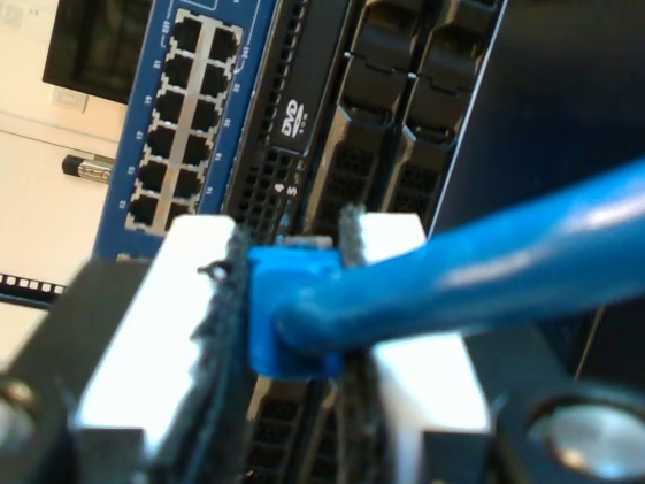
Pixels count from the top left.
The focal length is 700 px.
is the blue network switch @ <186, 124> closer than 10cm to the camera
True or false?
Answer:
False.
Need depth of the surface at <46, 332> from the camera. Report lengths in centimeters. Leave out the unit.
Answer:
7.4
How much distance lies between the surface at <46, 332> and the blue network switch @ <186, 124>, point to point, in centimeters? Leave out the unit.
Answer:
21.1
